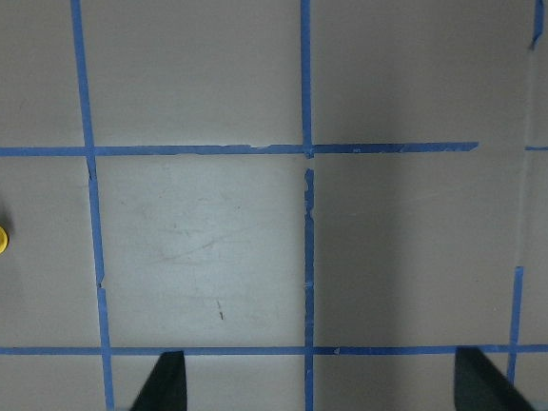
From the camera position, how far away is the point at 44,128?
0.483m

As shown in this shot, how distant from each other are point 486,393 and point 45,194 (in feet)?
1.622

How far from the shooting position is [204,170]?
0.488m

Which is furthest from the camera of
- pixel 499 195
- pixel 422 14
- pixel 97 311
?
pixel 97 311

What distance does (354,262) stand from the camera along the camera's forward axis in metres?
0.503

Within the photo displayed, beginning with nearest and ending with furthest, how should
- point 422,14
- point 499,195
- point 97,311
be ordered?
1. point 422,14
2. point 499,195
3. point 97,311

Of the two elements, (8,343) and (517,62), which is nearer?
(517,62)

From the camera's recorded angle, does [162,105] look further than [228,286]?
No

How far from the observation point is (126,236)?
1.654 ft

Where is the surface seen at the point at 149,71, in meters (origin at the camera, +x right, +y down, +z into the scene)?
(-0.132, -0.142, 0.470)

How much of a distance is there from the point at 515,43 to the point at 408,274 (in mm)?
273

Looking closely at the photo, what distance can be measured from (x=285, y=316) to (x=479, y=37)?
14.59 inches

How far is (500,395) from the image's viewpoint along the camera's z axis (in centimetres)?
11.4

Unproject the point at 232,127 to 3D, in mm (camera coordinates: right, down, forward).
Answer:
(-45, -84, 478)

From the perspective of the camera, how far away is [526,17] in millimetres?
450

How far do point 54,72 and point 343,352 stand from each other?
0.450m

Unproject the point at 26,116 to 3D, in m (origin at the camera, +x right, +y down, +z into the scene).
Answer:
(-0.269, -0.097, 0.481)

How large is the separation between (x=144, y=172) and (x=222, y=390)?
0.906 ft

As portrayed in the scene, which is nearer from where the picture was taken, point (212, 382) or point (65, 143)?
point (65, 143)

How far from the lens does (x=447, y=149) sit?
47.7 cm

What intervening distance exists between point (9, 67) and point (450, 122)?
47.5 cm

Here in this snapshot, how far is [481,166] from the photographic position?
0.479m

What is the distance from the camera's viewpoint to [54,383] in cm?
54.1
